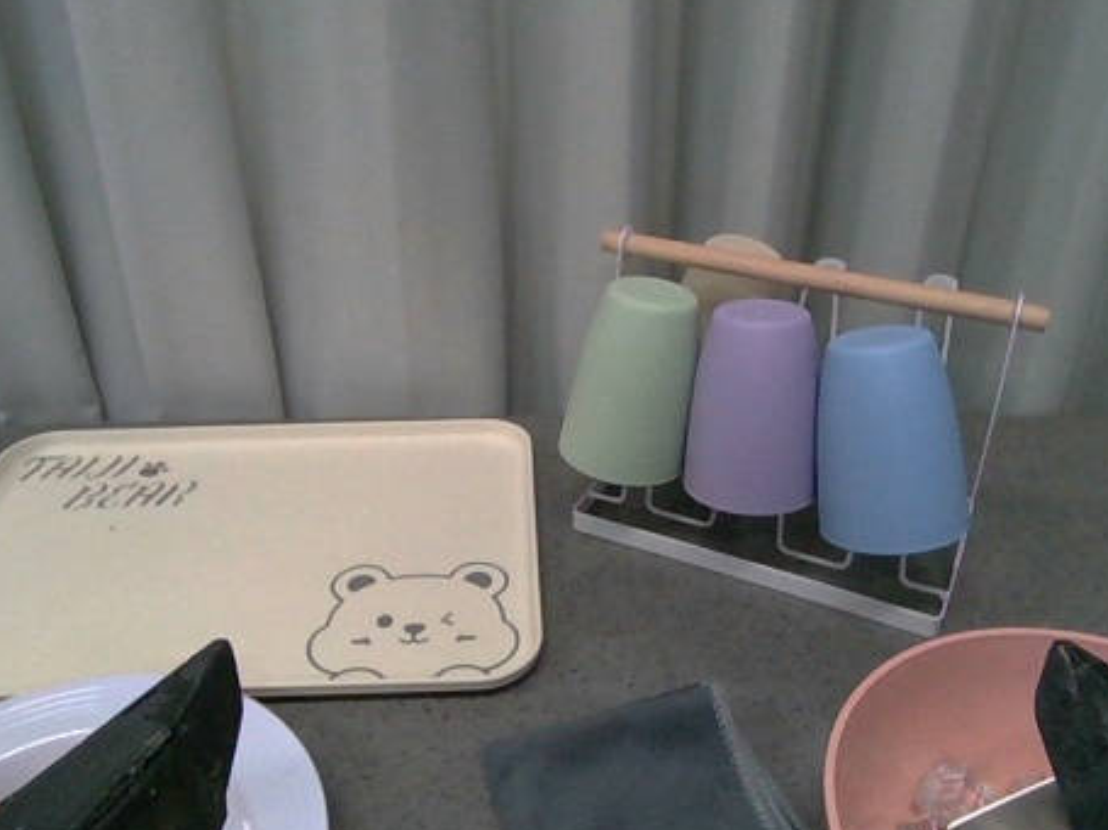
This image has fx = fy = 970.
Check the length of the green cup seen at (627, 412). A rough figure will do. 12 centimetres
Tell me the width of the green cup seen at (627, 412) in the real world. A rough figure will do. 7 centimetres
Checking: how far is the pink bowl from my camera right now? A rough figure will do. 40 centimetres
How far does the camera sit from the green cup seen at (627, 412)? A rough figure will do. 57 centimetres
